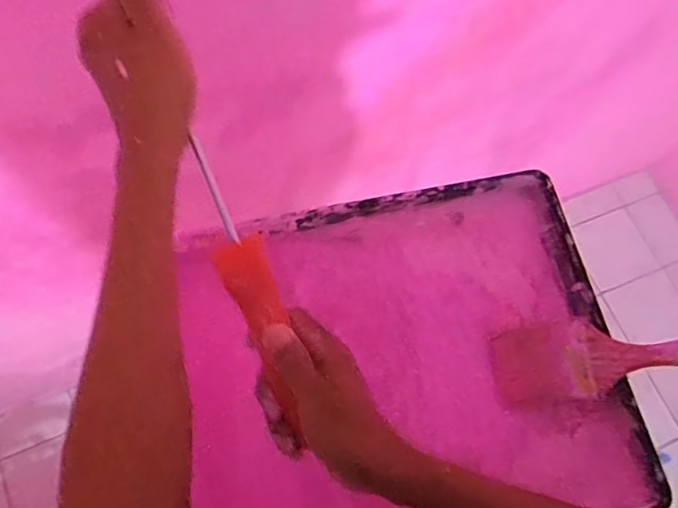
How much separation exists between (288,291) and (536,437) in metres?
0.232

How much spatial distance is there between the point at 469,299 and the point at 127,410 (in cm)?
30.6

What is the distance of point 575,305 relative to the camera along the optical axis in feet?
1.625

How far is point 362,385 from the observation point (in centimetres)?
37.8

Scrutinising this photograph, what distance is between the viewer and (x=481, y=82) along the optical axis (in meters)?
1.352

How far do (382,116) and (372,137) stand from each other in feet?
0.228

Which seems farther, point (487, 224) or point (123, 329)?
point (487, 224)

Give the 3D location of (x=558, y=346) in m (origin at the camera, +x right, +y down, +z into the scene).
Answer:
(0.176, 0.075, 0.490)

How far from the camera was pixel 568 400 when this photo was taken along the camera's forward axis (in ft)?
1.574

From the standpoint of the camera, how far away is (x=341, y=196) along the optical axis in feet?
4.889

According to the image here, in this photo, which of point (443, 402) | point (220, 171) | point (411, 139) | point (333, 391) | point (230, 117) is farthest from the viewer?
point (411, 139)

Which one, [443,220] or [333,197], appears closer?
[443,220]

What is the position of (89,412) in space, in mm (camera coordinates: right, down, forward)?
(-138, 88, 319)

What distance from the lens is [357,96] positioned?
47.78 inches

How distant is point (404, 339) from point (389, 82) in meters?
0.815

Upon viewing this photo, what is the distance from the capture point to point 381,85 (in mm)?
1205

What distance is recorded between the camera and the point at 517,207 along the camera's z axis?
528mm

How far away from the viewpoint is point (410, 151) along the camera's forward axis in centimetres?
148.3

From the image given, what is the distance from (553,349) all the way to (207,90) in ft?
2.282

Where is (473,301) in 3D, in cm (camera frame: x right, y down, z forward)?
(11.6, 4.1, 52.1)

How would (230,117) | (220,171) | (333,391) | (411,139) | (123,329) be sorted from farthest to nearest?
(411,139) > (220,171) > (230,117) > (333,391) > (123,329)

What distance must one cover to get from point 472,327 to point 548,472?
12.4 cm

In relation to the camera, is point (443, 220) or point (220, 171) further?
point (220, 171)
